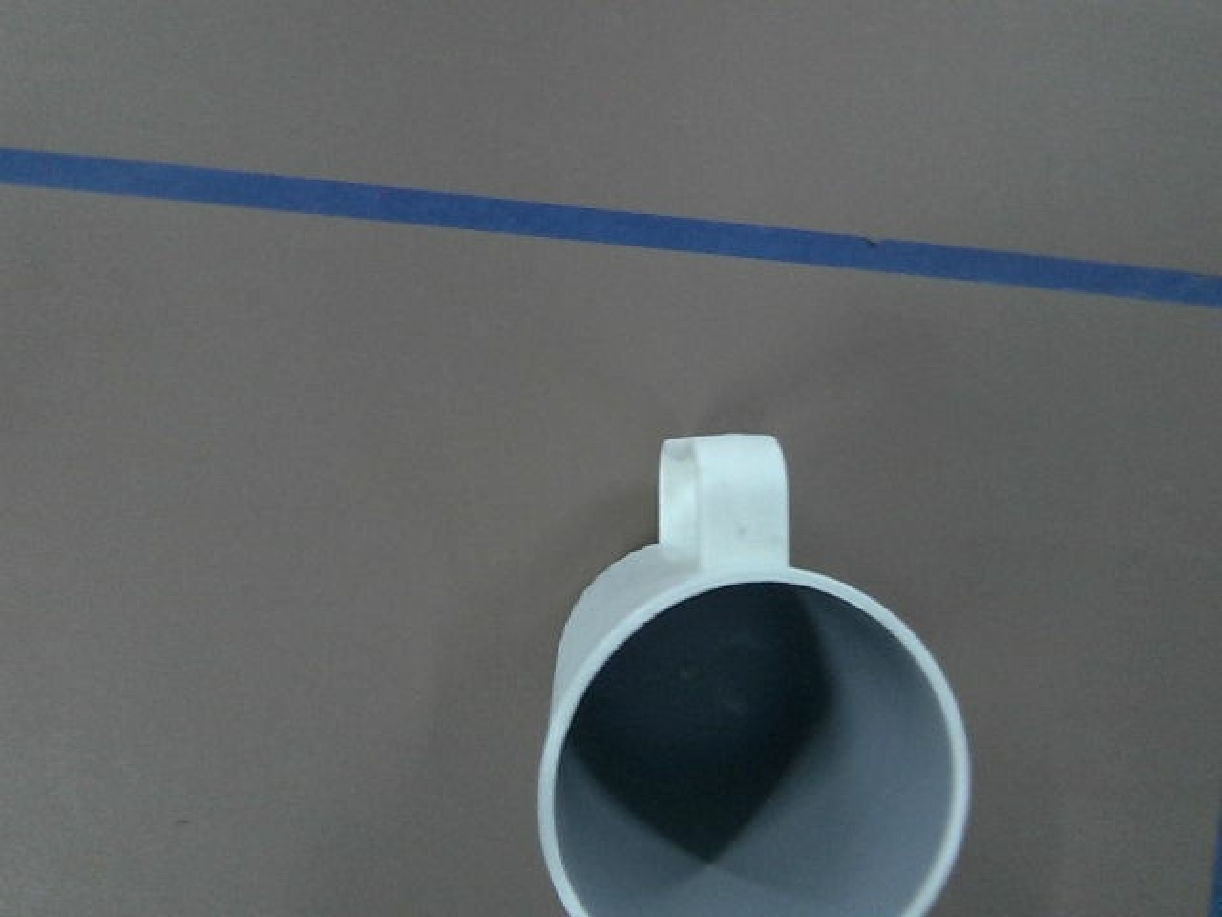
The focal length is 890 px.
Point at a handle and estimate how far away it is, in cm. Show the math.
Location: (722, 488)
Opposite edges: (723, 436), (723, 566)
Size in pixels = 566 - 436 = 130 px
True size: about 3.1 cm
Depth = focal length * true size / size in pixels = 890 * 3.1 / 130 = 21.2 cm
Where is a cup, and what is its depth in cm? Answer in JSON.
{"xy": [757, 744], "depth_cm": 25.0}
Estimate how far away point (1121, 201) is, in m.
0.269
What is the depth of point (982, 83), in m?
0.266
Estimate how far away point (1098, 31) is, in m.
0.268
